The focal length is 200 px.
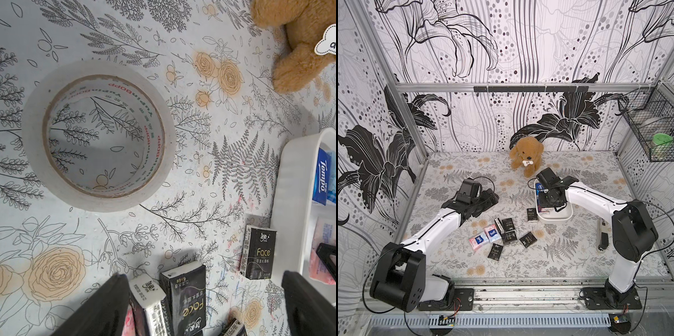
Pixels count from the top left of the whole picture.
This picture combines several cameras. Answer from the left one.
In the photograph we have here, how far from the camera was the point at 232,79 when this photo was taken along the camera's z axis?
259mm

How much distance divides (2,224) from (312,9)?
1.243 ft

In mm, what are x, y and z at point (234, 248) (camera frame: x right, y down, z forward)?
(90, 102, 262)

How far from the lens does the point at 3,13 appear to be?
6.34 inches

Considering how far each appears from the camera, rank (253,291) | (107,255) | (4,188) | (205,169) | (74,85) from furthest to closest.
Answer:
1. (253,291)
2. (205,169)
3. (107,255)
4. (4,188)
5. (74,85)

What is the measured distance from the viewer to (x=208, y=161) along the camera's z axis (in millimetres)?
242

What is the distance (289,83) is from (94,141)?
28.1 cm

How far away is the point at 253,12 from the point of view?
27.0cm

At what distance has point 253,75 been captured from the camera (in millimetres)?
278

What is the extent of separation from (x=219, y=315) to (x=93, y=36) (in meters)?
0.318

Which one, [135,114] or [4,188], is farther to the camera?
[135,114]

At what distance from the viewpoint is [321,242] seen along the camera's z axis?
0.812 ft

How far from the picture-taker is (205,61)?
239 mm

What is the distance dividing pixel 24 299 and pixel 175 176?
149 mm

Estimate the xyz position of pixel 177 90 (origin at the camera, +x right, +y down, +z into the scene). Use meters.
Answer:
(0.012, -0.080, 0.223)

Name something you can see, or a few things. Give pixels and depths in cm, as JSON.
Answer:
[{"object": "tape roll", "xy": [98, 136], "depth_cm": 18.8}]

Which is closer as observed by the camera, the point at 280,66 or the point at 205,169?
the point at 205,169

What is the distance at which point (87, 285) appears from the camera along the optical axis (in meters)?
0.185
